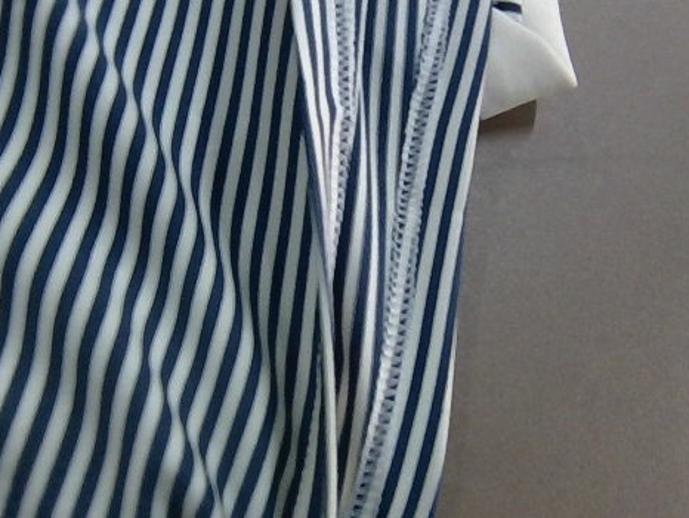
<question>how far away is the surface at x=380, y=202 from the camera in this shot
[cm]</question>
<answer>17.9 centimetres</answer>
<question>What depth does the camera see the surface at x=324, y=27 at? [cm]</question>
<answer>18.3 centimetres</answer>
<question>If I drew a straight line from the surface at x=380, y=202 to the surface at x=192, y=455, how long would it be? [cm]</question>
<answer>7.8 centimetres</answer>
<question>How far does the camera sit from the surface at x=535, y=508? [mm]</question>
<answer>177 millimetres</answer>
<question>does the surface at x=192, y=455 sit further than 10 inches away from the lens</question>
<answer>No</answer>
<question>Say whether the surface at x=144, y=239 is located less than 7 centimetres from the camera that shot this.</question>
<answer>No</answer>
